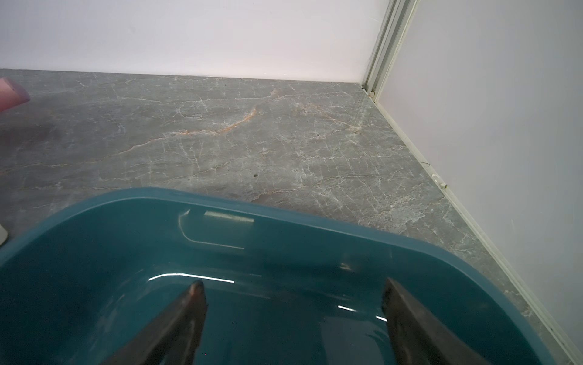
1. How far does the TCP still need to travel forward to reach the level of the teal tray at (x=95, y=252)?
About 0.026 m along the axis.
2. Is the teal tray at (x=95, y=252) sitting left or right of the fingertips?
It's left for the teal tray at (x=95, y=252).
